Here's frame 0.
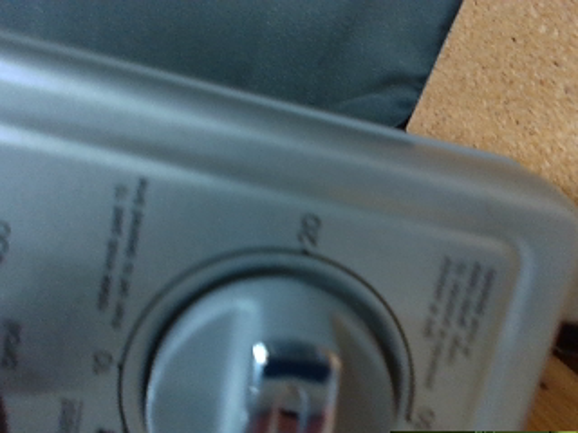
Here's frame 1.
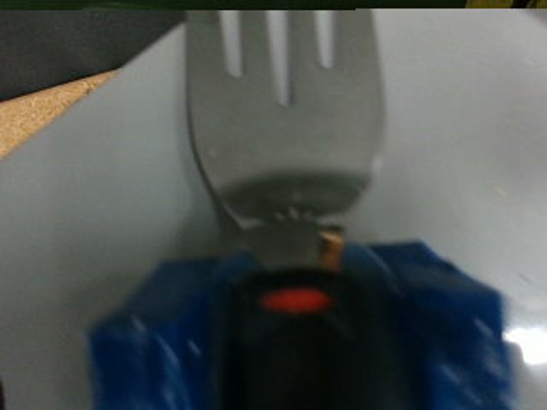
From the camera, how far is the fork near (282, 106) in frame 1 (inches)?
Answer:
4.5 inches.
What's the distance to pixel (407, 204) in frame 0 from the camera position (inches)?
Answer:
Pixel (407, 204) in frame 0 sits about 3.1 inches away.
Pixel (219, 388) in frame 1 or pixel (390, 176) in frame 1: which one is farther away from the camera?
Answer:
Farther: pixel (390, 176) in frame 1
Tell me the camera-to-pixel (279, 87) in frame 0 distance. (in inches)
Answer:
That's 13.7 inches.
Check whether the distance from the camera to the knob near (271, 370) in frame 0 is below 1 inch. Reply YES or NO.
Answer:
NO
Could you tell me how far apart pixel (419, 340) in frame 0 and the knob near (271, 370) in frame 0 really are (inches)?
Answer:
Just about 1.1 inches.
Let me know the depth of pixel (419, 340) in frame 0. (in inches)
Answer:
Estimated at 3.3 inches.
